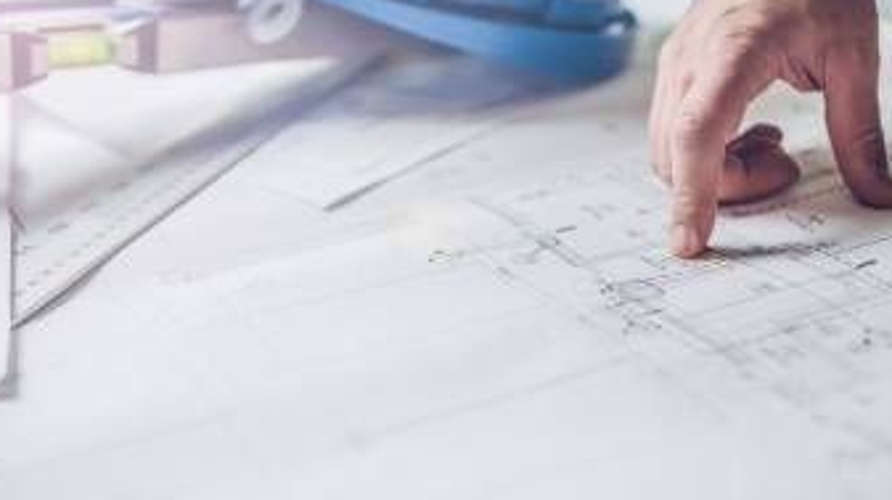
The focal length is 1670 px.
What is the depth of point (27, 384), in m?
0.647
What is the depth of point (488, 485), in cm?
57.7
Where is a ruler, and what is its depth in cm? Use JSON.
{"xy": [146, 197], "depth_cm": 81.1}
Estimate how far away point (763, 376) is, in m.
0.633
